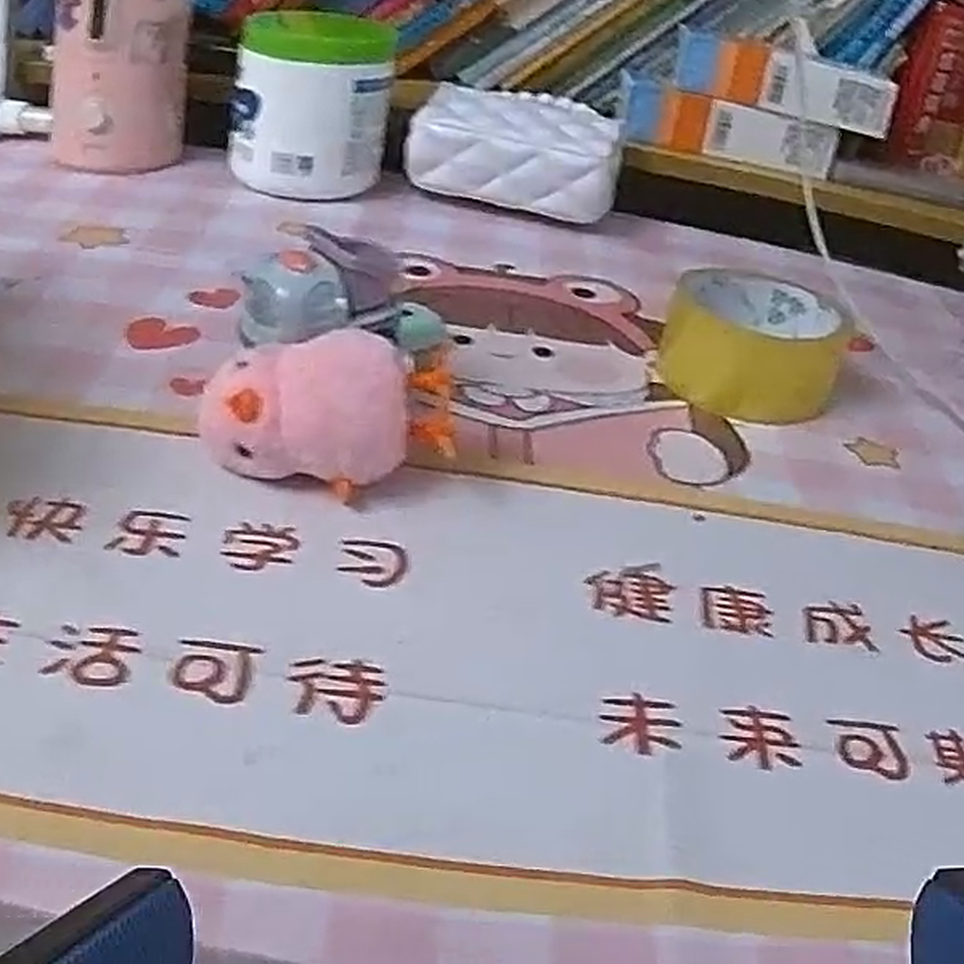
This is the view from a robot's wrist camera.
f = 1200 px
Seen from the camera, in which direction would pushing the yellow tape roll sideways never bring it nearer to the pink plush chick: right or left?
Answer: right
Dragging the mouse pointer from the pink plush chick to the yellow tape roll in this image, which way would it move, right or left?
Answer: right
